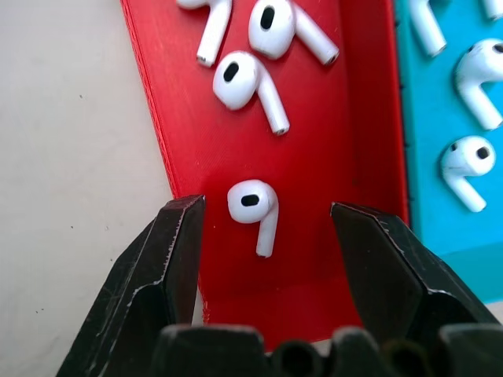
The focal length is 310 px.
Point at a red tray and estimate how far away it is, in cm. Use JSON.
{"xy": [341, 149], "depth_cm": 11.9}
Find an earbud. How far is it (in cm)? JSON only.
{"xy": [252, 199], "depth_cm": 10.9}
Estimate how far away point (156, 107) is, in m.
0.113
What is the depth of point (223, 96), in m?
0.107
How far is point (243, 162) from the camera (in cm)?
11.8
